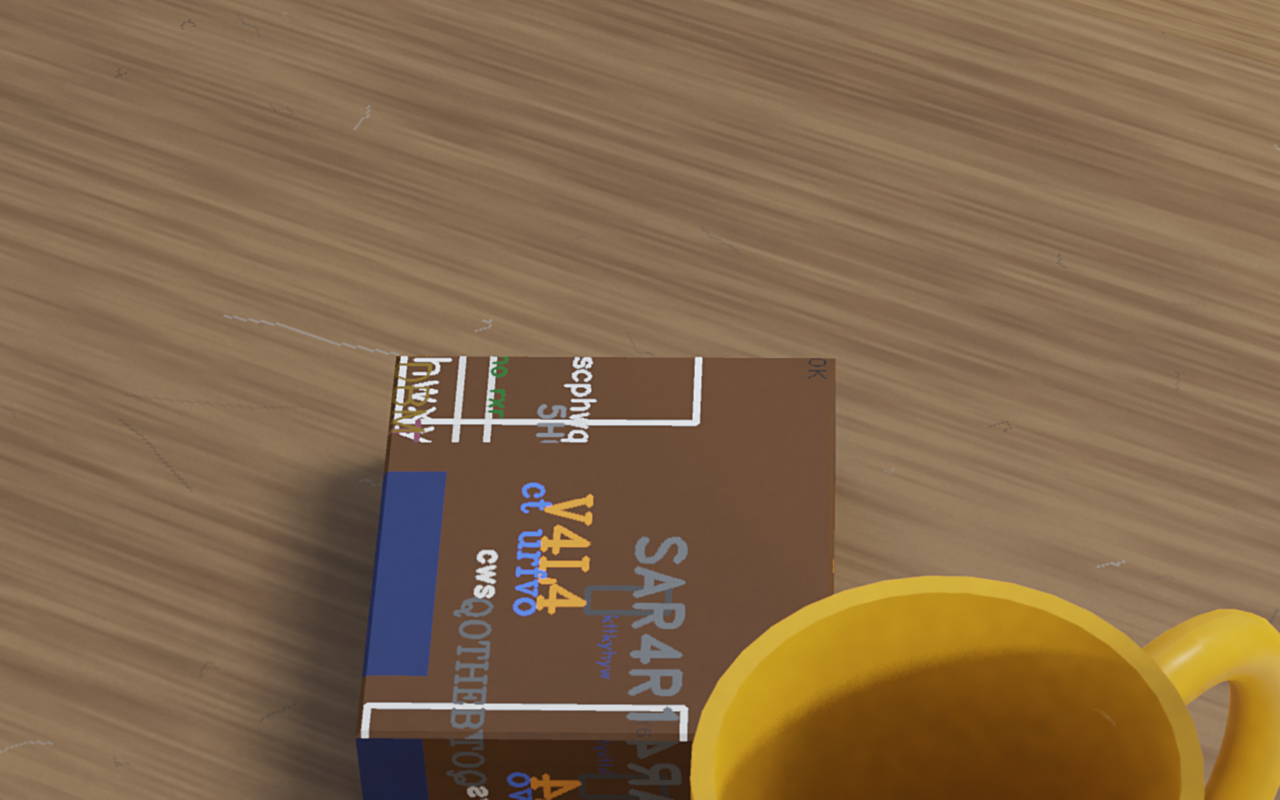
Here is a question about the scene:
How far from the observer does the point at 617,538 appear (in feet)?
2.312

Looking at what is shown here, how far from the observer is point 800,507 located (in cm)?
70.8

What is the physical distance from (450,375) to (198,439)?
0.053 meters

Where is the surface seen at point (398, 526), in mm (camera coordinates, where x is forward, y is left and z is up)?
(708, 39, -20)

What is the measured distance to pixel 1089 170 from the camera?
79.7 centimetres

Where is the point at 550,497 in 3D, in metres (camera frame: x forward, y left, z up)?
(0.711, 0.014, -0.016)

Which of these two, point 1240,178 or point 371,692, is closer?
point 371,692

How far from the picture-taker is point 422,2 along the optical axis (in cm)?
83.5

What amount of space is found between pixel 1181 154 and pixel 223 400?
17.9 cm

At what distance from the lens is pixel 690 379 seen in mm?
728

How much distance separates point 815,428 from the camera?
720 mm

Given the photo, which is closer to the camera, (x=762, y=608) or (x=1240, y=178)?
(x=762, y=608)

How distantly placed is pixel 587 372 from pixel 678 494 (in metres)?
0.032

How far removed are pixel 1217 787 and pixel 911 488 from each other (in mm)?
112

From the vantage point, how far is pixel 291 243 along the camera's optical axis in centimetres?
79.0

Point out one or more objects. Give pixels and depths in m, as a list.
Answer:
- box [583, 565]: 0.701 m

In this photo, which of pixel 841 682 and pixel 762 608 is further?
pixel 762 608

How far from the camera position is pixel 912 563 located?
73.3cm
